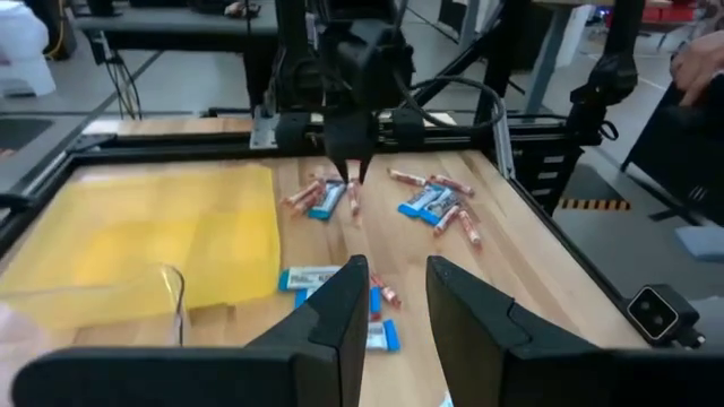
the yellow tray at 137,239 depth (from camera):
48 centimetres
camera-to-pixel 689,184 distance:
208 centimetres
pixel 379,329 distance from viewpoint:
38 centimetres
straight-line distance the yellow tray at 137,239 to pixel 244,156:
24 centimetres
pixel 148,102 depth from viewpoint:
277 centimetres
